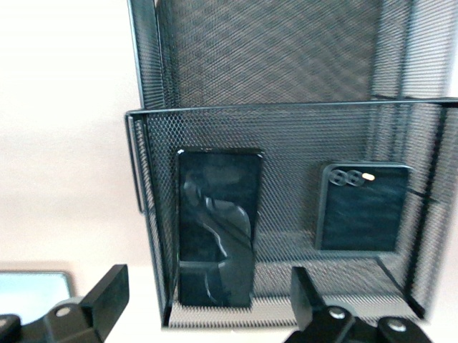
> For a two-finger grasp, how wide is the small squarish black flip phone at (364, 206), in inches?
2.7 inches.
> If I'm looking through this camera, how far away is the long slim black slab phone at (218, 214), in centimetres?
23.6 centimetres.
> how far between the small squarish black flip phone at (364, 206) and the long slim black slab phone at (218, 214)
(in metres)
0.122 metres.
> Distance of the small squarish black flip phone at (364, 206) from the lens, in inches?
9.0 inches.
